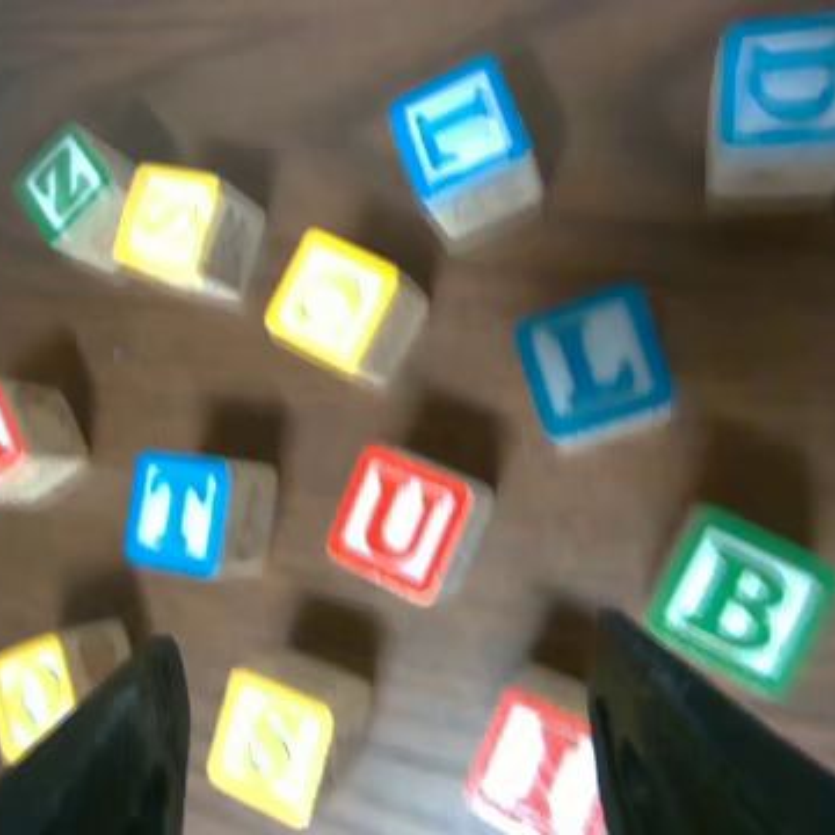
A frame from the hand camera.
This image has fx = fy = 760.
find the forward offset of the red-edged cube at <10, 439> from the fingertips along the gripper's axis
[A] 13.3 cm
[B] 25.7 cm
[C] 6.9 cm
A
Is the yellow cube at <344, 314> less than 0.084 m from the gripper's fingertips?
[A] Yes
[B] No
B
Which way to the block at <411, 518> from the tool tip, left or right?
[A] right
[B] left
A
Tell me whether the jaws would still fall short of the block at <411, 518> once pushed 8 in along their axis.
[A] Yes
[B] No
B
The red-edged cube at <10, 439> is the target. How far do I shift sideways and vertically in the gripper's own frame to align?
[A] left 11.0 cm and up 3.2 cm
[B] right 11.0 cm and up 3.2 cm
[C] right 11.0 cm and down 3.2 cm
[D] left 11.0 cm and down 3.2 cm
D
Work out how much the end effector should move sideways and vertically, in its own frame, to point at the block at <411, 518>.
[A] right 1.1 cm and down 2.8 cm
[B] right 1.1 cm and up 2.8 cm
A
